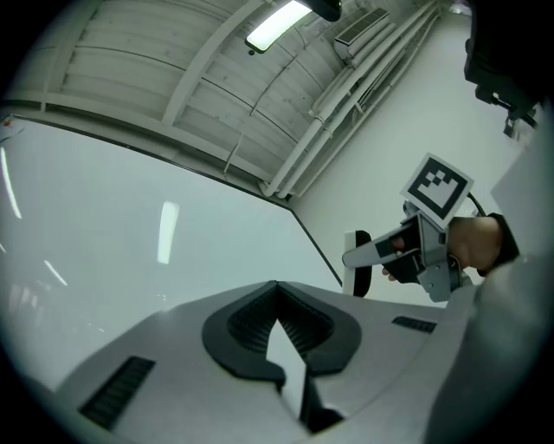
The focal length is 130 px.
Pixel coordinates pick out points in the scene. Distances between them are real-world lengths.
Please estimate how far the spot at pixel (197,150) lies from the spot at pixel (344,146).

1.711 m

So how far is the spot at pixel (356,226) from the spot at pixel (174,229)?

1.290 m

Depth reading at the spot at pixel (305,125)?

1.418 m

